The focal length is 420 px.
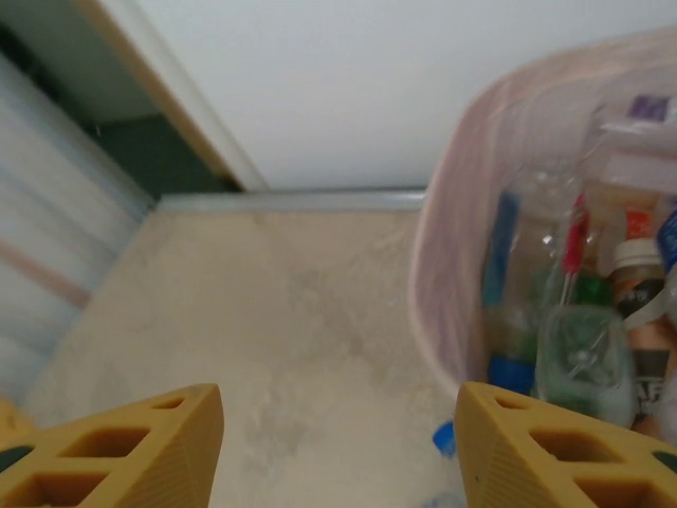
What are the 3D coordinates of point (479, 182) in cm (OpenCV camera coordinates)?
(9.7, -4.7, 28.1)

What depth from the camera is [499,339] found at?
0.930 ft

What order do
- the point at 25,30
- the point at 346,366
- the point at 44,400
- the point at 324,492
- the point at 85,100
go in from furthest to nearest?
the point at 85,100 → the point at 25,30 → the point at 44,400 → the point at 346,366 → the point at 324,492

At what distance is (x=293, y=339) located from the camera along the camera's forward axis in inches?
22.96

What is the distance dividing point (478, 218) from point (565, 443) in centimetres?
22.9

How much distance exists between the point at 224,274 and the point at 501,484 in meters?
0.69

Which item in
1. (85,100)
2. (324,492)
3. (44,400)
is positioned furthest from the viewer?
(85,100)

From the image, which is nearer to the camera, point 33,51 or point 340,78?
point 340,78

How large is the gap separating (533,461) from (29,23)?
393.4cm

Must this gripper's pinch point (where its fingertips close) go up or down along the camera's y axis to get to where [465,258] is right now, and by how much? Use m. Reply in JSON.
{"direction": "up", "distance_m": 0.029}

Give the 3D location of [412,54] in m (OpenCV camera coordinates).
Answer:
(0.098, -0.253, 0.533)

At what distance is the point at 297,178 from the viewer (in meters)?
0.84

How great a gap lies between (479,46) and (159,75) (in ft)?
1.75

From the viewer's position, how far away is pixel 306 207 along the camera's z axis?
0.74 metres

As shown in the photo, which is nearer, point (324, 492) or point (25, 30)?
point (324, 492)

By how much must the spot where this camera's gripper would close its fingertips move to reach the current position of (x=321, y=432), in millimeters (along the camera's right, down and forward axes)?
(-18, 180, 397)

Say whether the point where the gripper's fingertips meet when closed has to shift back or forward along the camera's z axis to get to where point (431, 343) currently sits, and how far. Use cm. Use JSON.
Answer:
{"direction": "forward", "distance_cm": 9.0}

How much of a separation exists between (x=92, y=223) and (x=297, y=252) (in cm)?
50.9

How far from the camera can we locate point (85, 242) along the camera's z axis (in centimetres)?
87.9

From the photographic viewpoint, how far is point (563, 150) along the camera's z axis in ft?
0.98

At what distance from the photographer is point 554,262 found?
0.27 metres

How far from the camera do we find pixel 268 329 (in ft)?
2.01

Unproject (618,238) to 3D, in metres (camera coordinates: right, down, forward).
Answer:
(0.203, -0.009, 0.298)

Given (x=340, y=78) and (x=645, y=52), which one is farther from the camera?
(x=340, y=78)

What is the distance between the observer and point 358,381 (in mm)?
509

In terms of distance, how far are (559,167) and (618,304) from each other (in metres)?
0.10

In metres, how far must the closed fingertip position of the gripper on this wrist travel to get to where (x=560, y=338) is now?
0.18
